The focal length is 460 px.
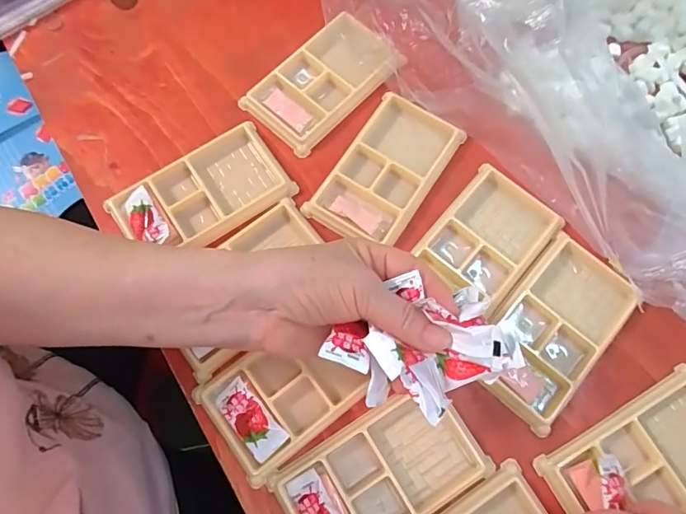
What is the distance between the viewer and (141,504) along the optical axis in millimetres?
343

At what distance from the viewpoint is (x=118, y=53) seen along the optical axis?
42.5 centimetres

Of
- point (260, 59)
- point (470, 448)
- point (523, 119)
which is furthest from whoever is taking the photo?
point (260, 59)

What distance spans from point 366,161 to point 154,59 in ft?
0.719

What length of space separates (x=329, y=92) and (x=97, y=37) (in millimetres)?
221

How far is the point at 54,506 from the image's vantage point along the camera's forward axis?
0.782ft

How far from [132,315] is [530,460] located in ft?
0.929

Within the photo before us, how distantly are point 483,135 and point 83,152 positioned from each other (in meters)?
0.341

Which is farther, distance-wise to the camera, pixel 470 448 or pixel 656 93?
pixel 656 93

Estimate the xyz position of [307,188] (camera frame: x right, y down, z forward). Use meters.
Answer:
(-0.030, -0.058, 0.387)

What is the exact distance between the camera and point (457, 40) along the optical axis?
38.1 centimetres

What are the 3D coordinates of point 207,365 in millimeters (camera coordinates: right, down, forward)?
(-98, 79, 335)

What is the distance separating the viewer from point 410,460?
12.80 inches

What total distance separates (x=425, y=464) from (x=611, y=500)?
11.7cm

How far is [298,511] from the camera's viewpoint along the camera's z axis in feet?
1.018

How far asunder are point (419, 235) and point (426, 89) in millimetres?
124

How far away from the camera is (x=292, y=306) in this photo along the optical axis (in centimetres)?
25.8

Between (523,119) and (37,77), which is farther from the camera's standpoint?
(37,77)

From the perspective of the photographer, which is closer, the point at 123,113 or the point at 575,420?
the point at 575,420

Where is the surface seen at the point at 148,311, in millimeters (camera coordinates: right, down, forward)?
(-112, 31, 265)

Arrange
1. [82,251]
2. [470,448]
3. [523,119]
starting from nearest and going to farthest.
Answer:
[82,251]
[470,448]
[523,119]

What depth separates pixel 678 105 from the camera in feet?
1.312

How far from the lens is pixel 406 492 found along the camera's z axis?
0.317m
